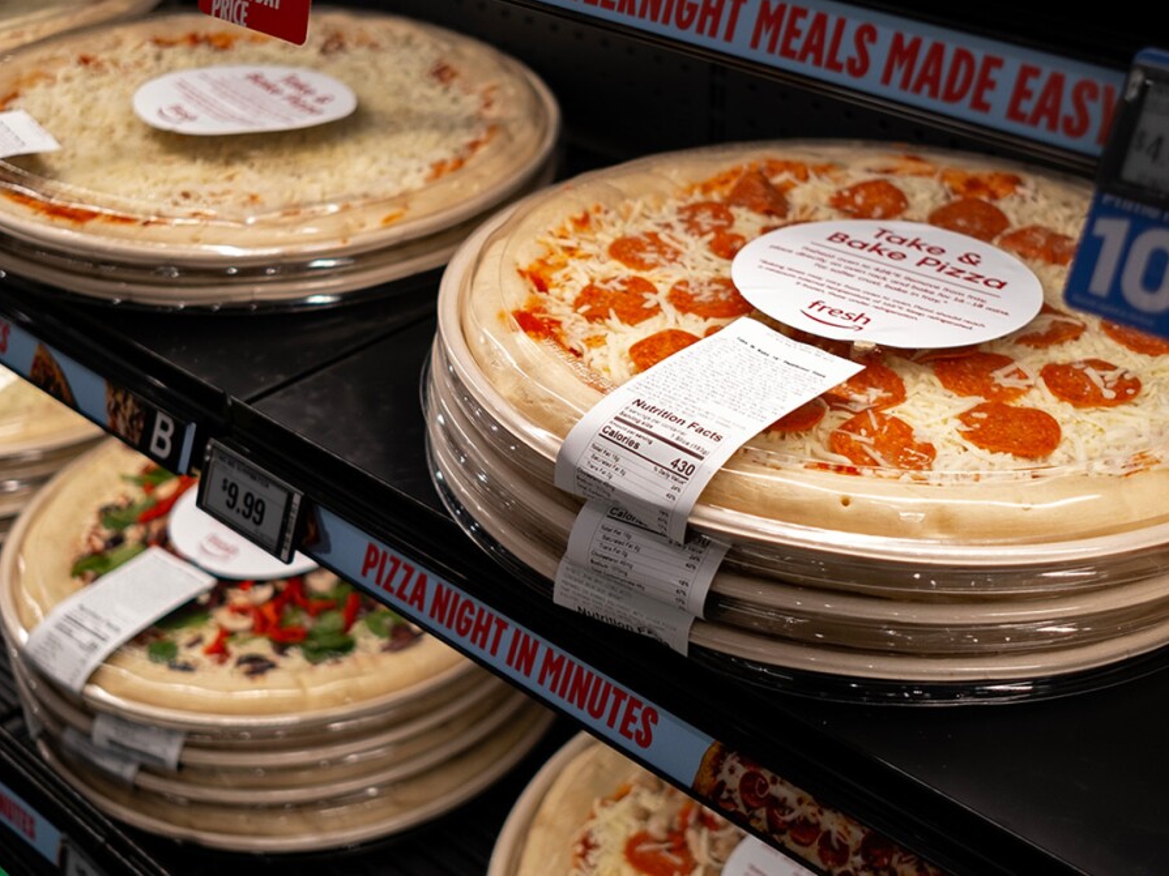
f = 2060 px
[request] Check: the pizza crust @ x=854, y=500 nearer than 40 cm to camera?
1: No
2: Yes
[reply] 1
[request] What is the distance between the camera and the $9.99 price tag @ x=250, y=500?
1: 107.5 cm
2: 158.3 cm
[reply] 1
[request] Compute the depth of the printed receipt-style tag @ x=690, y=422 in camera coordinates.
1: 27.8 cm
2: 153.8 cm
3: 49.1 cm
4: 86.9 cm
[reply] 4
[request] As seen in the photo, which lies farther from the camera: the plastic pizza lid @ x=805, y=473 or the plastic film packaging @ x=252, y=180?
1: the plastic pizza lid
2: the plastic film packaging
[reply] 2
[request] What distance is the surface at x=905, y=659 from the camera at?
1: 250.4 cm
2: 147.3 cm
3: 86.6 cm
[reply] 3
